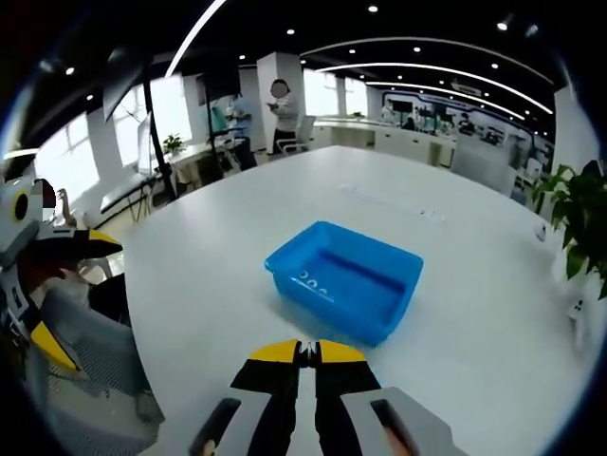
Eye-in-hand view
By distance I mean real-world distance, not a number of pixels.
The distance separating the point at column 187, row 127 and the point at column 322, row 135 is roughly 2.9 meters.
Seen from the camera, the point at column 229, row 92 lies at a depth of 1.2 meters.
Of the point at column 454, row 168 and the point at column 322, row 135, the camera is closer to the point at column 454, row 168.
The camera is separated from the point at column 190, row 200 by 0.6 meters.
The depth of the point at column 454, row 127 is 3.1 meters.
